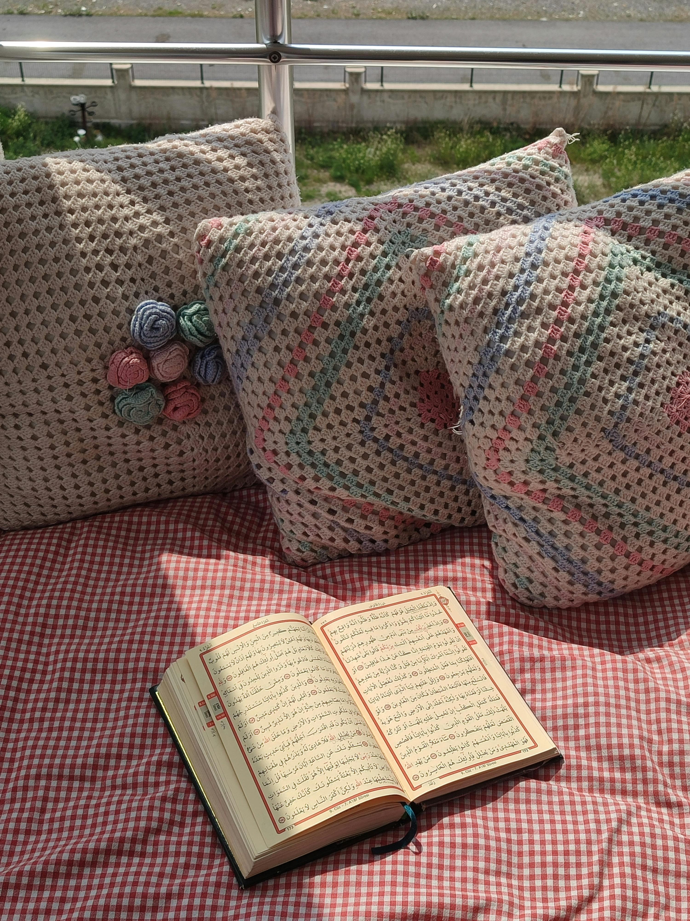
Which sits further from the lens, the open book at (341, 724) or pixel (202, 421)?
Pixel (202, 421).

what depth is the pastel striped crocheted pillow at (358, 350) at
4.0 ft.

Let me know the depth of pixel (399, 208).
4.1 ft.

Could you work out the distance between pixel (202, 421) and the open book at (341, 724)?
1.2 ft.

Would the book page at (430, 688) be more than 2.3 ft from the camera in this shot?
Yes.

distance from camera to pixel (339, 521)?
4.2 ft.

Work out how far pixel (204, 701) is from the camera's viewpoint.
3.6 ft.

